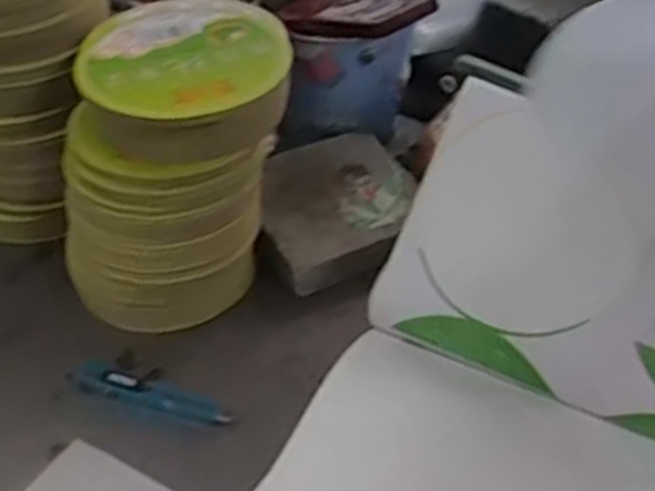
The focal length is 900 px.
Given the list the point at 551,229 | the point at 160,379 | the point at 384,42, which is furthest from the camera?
the point at 384,42

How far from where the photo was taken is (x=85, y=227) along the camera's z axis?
2.200 feet

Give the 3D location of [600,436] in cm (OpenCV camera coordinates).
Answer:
(18.2, 12.7, 60.2)

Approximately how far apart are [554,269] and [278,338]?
0.713 ft

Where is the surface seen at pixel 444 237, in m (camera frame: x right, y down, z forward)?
(0.082, -0.006, 0.635)

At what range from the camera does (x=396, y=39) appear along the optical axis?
775 mm

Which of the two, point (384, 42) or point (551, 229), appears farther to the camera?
point (384, 42)

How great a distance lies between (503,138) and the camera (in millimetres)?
608

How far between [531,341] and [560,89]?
27.5 centimetres

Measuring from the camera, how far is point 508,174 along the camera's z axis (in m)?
0.604

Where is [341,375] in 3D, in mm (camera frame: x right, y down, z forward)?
(10, 93, 646)

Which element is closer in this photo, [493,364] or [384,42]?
[493,364]

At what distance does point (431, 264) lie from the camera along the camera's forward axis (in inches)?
25.23

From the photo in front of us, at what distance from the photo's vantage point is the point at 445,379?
63.6cm

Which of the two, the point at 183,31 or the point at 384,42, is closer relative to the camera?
the point at 183,31

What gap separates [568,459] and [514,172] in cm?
19.6

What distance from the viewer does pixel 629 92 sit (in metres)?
0.728

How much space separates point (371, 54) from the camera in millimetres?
776

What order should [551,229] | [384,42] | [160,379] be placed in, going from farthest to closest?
[384,42] > [160,379] > [551,229]

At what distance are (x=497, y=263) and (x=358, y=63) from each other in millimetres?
251

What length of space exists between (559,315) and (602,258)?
47 mm

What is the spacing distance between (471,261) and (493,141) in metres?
0.083

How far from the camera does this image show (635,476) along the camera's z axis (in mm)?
591
